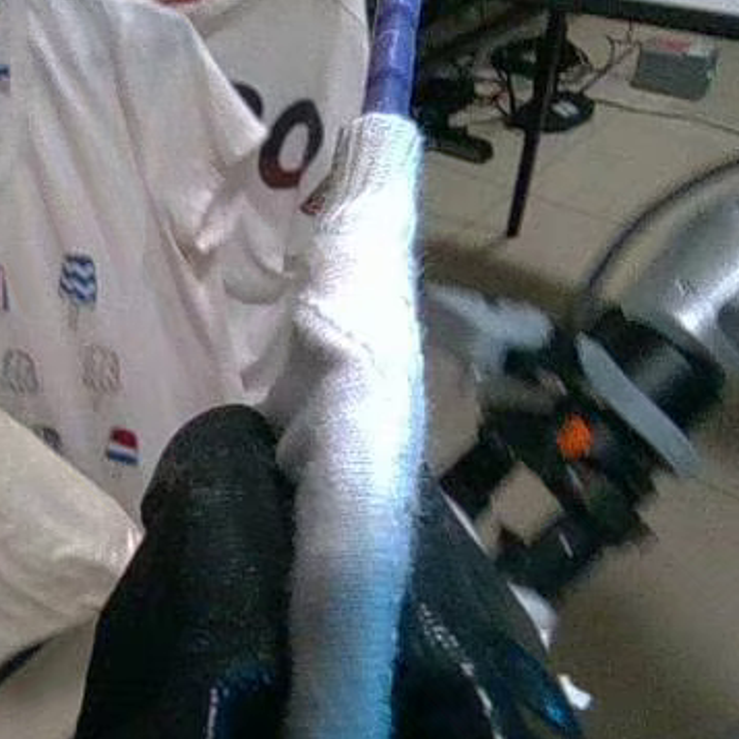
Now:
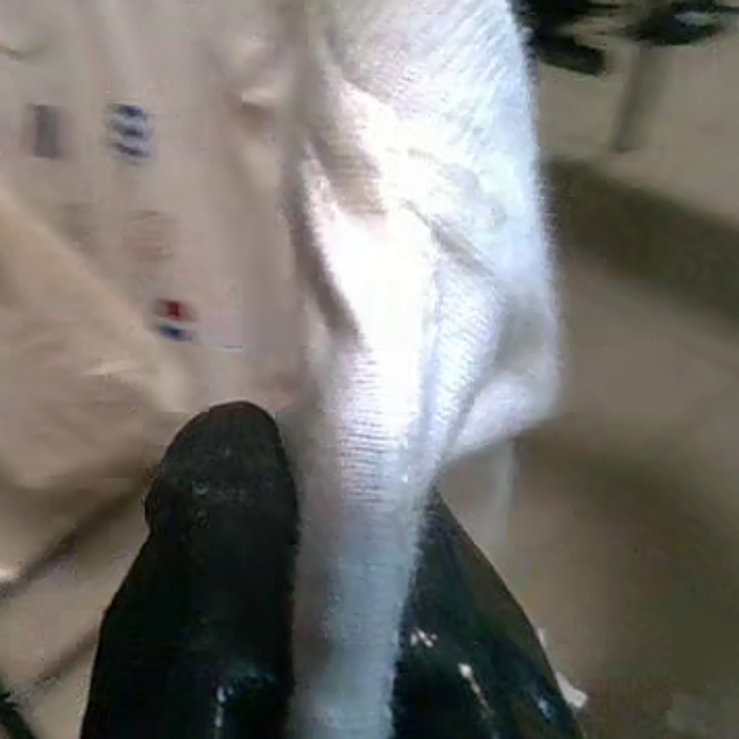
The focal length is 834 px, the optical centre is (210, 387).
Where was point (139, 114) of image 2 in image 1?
[89, 263]
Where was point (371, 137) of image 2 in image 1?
moved
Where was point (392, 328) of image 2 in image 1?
moved
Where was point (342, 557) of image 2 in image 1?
moved
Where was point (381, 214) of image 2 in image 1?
moved
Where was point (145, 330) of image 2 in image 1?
[107, 497]
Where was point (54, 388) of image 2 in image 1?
[19, 565]
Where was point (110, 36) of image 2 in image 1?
[55, 197]
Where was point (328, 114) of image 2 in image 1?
moved
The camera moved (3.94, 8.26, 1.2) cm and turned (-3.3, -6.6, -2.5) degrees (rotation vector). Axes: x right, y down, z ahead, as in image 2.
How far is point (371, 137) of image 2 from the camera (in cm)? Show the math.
Match in image 1: it moved, so can't triangulate
Depth by eye ~ 6.3 cm
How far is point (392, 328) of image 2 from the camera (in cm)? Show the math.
Match in image 1: it moved, so can't triangulate
Depth by eye ~ 6.1 cm
